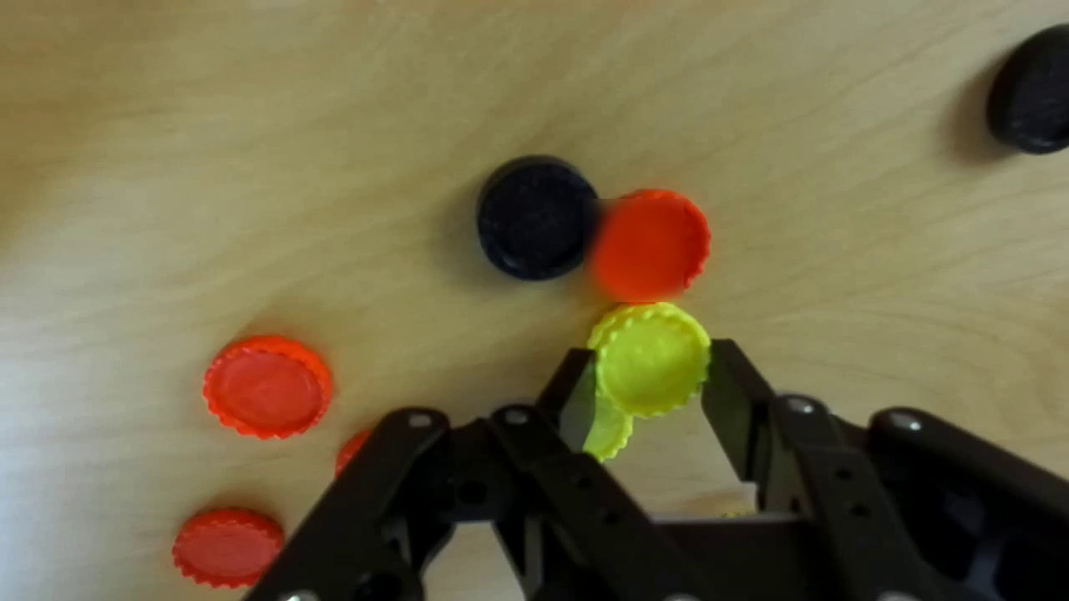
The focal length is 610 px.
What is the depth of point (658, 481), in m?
0.226
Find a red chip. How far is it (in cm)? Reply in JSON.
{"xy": [269, 376], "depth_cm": 16.7}
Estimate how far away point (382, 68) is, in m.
0.136
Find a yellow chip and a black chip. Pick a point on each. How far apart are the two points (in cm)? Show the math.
Yellow chip: at (647, 339), depth ~ 17.5 cm
Black chip: at (536, 219), depth ~ 15.5 cm
Difference across the image ~ 4.5 cm
Depth difference = 17.5 - 15.5 = 2.0 cm
Straight-line distance = sqrt(difference across the image**2 + depth difference**2) = sqrt(4.5**2 + 2.0**2) = 4.9 cm
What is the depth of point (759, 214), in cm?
17.2
